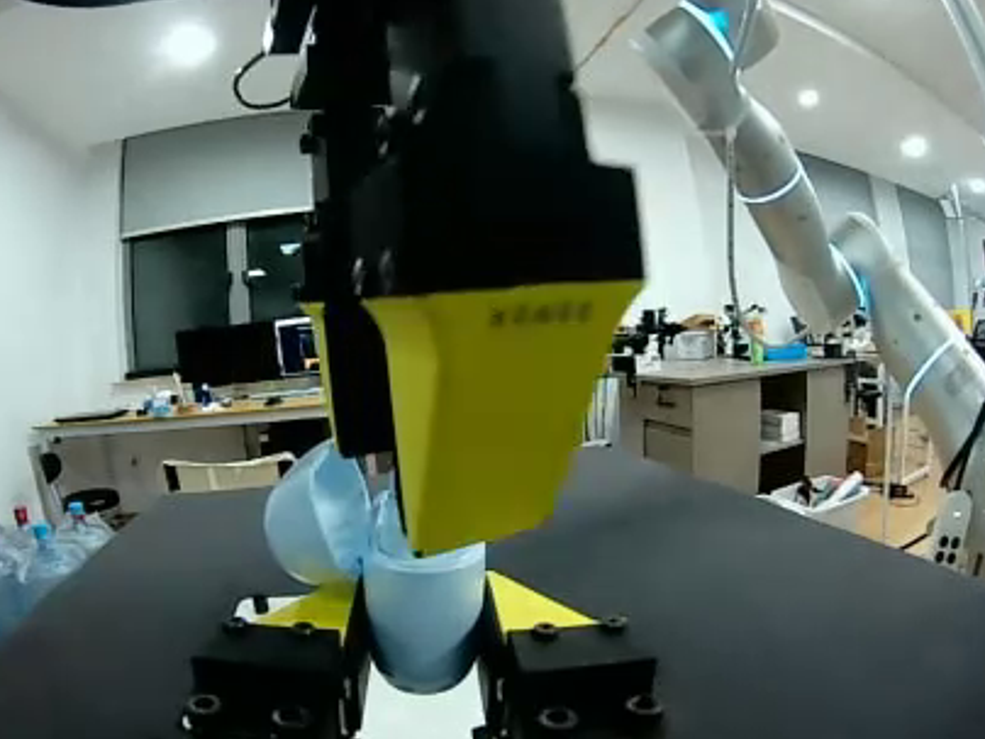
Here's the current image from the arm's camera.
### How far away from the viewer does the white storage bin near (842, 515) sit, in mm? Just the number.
1312

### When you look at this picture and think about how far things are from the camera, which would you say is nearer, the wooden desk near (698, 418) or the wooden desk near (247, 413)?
wooden desk near (698, 418)

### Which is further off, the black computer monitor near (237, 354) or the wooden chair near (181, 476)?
black computer monitor

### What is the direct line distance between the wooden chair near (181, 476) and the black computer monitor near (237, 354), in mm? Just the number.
1319

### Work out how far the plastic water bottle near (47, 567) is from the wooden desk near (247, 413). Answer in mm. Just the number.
1141

